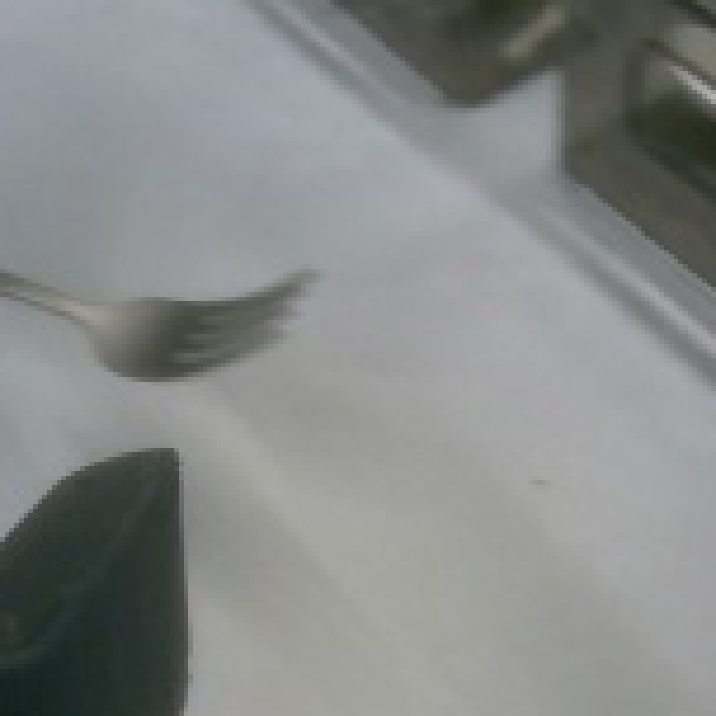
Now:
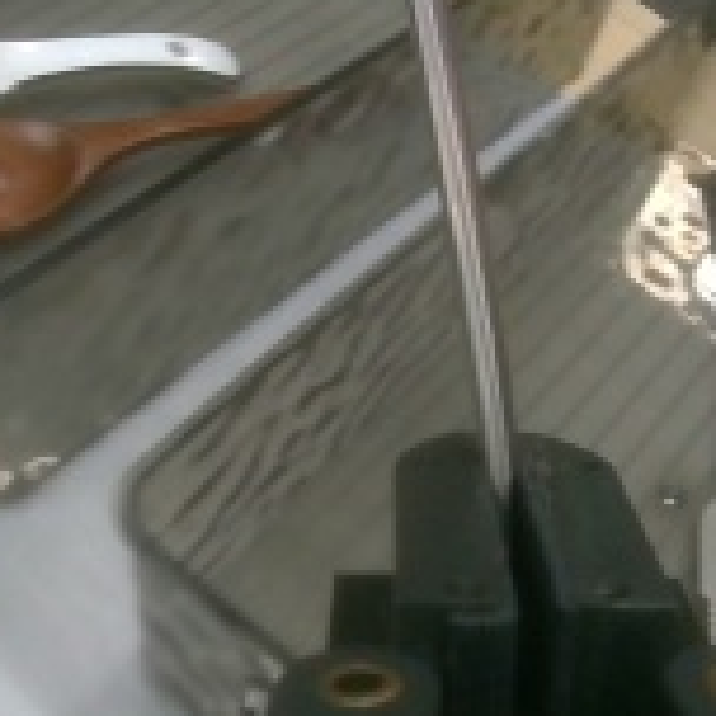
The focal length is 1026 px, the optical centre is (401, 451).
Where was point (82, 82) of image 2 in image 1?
out of view
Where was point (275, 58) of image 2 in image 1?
out of view
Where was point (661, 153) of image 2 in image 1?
out of view
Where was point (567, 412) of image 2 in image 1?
out of view
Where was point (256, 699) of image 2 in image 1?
out of view
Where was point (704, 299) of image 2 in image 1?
out of view
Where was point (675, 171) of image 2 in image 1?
out of view
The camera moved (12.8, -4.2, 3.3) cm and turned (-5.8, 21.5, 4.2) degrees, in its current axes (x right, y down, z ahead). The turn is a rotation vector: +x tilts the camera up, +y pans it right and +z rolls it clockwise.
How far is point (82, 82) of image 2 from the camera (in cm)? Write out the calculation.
Match in image 1: out of view, so can't triangulate
Depth ≈ 30.1 cm
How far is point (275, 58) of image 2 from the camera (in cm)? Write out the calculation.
Match in image 1: out of view, so can't triangulate
Depth ≈ 33.3 cm
